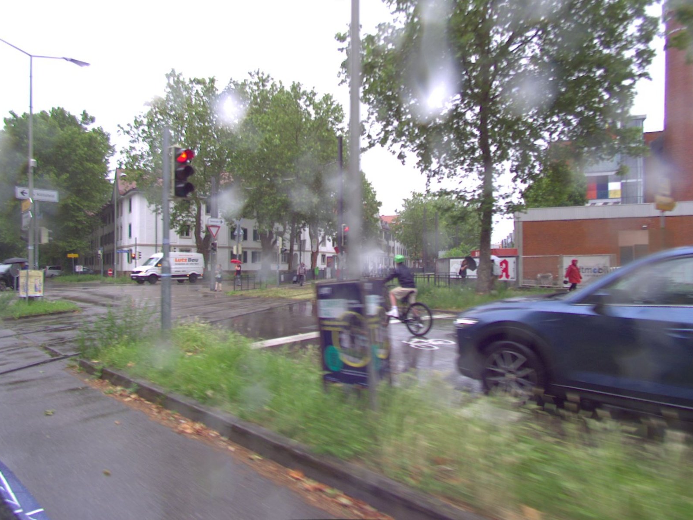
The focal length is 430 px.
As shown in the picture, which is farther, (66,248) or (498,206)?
(66,248)

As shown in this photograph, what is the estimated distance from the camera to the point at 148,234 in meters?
49.9

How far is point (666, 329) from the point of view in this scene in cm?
353

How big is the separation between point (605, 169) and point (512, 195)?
134 ft

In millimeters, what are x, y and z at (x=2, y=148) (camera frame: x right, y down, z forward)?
(-37160, -11692, 46254)

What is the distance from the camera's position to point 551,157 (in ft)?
61.8

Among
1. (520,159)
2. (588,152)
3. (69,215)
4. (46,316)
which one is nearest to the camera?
(46,316)

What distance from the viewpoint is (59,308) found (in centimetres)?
1341

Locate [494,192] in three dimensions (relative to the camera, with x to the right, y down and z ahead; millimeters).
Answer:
(4875, -2151, 14256)

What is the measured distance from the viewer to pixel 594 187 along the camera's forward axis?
4923cm

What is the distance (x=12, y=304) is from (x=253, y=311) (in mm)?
7050

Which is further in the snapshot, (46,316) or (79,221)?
(79,221)

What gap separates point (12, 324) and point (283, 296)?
1053 cm

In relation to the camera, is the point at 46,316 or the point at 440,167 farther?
the point at 440,167

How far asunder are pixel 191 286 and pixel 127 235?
2121 cm

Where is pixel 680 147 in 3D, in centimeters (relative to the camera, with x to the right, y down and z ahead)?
(3601, -1170, 4689)

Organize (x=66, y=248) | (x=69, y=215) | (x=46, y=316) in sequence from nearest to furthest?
(x=46, y=316)
(x=69, y=215)
(x=66, y=248)

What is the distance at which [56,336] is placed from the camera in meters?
8.59

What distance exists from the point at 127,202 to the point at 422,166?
148ft

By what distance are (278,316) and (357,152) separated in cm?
854

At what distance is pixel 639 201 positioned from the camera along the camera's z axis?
26436 mm

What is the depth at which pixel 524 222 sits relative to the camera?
94.5ft

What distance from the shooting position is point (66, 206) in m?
53.3
